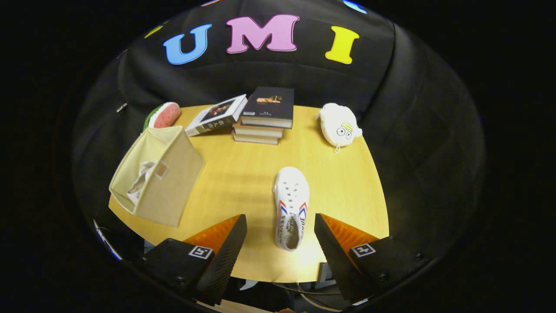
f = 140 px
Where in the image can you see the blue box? No blue box in this image
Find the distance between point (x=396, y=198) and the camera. ~0.627 m
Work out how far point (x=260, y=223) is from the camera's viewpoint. ~0.326 m
